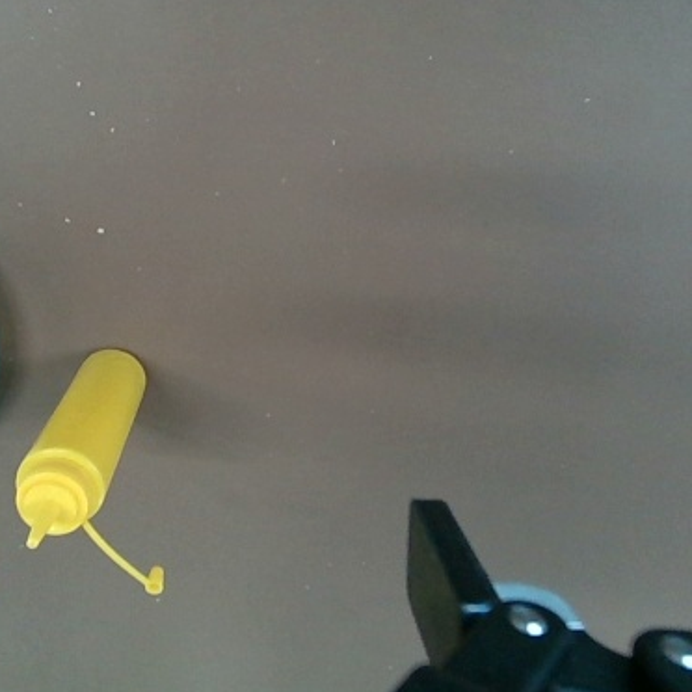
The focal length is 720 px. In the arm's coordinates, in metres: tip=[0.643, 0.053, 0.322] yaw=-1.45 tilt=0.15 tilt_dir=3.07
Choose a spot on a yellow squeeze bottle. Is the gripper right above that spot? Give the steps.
Yellow squeeze bottle: at (64, 477)
Going straight down, the gripper lands at: (244, 217)
Gap right in the picture ≈ -0.089 m
Gap up in the picture ≈ -0.105 m
Picture right, in the arm's axes = (cos(yaw), sin(yaw)) = (cos(-1.45), sin(-1.45)) = (0.121, -0.993)
Picture up, in the arm's axes = (-sin(yaw), cos(yaw)) = (0.993, 0.121)
Move = gap right × picture right + gap up × picture up = -0.089 × (0.121, -0.993) + (-0.105) × (0.993, 0.121) = (-0.115, 0.076) m
New position = tip + move = (0.643, 0.053) + (-0.115, 0.076) = (0.528, 0.129) m
Distance to move = √((-0.115)² + 0.076²) = 0.138 m
Lined up (within 0.02 m)? 0.138 ≥ 0.02, so no
